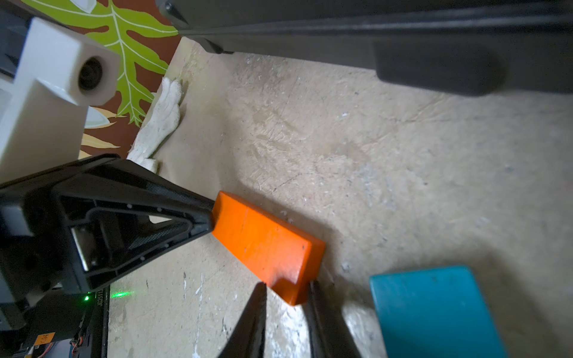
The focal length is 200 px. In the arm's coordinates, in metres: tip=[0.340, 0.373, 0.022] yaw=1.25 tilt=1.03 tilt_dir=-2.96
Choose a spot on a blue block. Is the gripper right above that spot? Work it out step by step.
Blue block: at (433, 309)
Where the gripper would land: (285, 293)
Offset right in the picture ≈ 0.058 m
Offset up in the picture ≈ -0.001 m
Picture right, in the arm's axes = (cos(yaw), sin(yaw)) = (cos(1.25), sin(1.25)) = (0.315, 0.949)
Picture up, in the arm's axes = (-sin(yaw), cos(yaw)) = (-0.949, 0.315)
Move = offset right × picture right + offset up × picture up = 0.058 × (0.315, 0.949) + (-0.001) × (-0.949, 0.315) = (0.019, 0.055) m
Goal = tip + move = (0.340, 0.373) + (0.019, 0.055) = (0.359, 0.428) m
Length of the move = √(0.019² + 0.055²) = 0.058 m
Lined up (within 0.02 m)? 0.058 ≥ 0.02, so no
